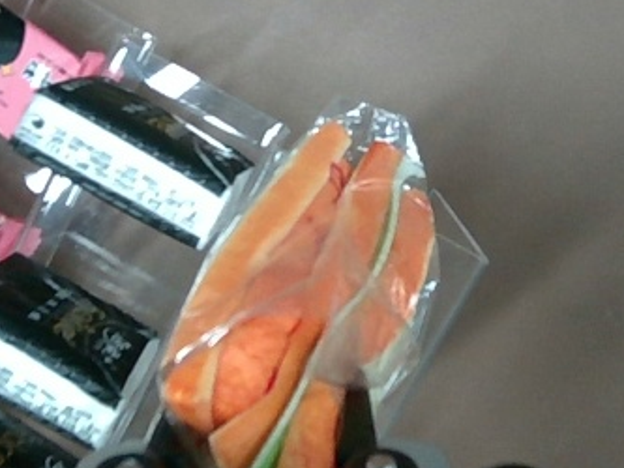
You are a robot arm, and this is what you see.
What is the depth value of the spot at (317, 55)? (Unit: centimetres) Tell me briefly.

Roughly 36.5 cm.

Guess how far the spot at (506, 452) is from the lens. (Unit: centimetres) Tell me briefly.

Approximately 39.8 cm.

Estimate depth: the spot at (118, 21). (Unit: centimetres) Tell me briefly.

Approximately 37.0 cm.

Find out if the spot at (596, 388) is farther than 78 cm from the camera

no

